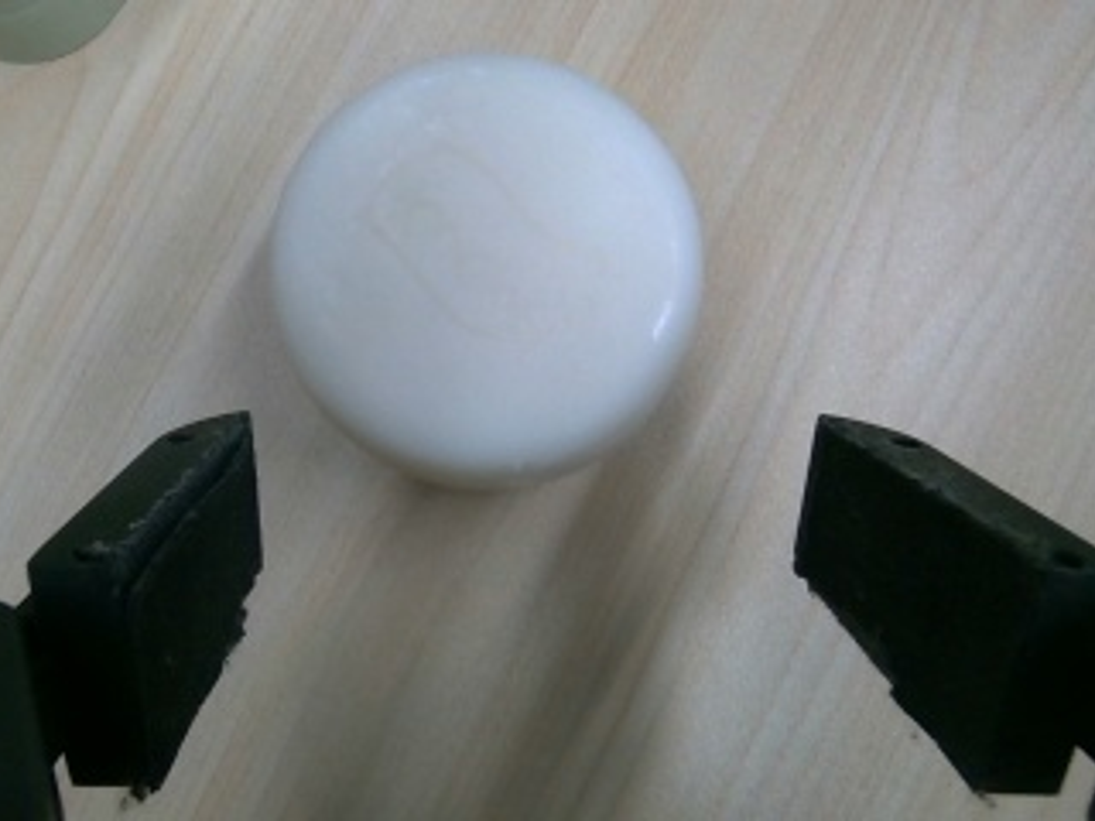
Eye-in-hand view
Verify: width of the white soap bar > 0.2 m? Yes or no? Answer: no
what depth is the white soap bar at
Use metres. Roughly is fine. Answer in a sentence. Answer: The white soap bar appears at a camera distance of 0.10 m.
